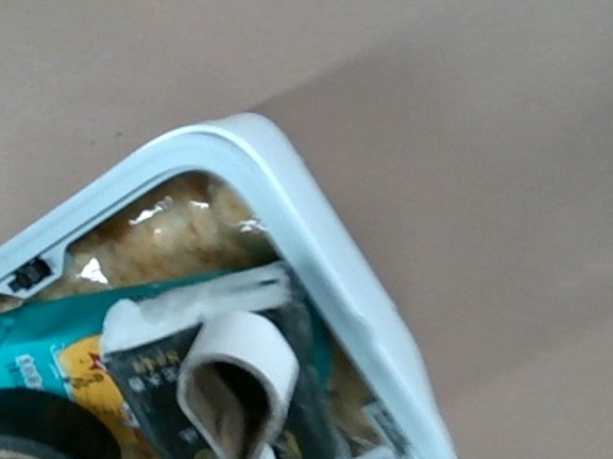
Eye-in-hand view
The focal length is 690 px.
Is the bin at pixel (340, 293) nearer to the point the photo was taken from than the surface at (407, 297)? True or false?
true

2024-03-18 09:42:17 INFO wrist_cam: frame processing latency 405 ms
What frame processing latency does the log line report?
405 ms

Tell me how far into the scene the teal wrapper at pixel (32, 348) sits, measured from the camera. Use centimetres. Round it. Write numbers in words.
twenty centimetres

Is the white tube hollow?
Yes, you can see into its open end.

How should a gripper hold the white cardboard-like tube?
Grip it gently so its thin wall isn't crushed.

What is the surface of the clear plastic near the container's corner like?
Shiny and crinkled

